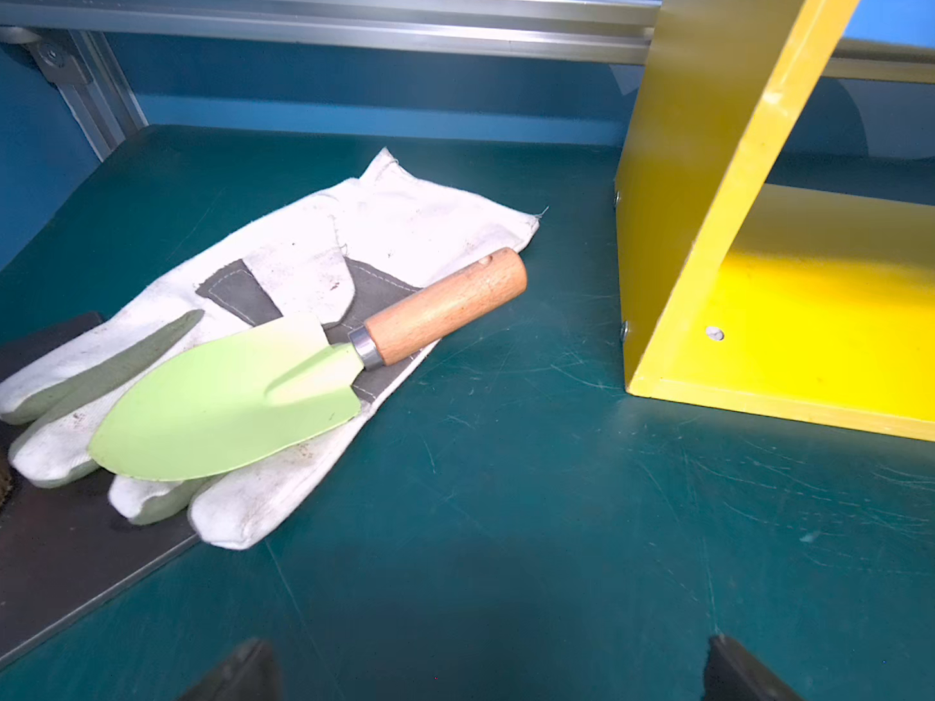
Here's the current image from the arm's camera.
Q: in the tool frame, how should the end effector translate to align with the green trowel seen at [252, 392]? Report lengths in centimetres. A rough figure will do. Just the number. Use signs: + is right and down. -10, -1
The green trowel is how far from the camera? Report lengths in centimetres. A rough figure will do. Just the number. 18
